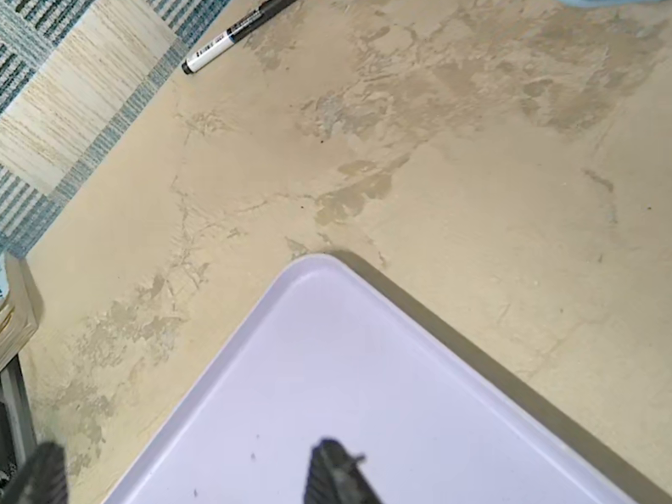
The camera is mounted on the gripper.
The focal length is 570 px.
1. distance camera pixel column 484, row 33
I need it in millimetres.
Roughly 413 mm from the viewpoint.
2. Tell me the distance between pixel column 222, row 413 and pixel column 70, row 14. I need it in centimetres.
Looks like 45.9 cm.
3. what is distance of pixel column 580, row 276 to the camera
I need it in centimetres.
About 32.0 cm.
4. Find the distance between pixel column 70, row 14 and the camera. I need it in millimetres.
The depth is 579 mm.
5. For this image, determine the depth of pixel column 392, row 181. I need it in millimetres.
About 398 mm.
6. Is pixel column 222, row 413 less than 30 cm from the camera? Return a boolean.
False
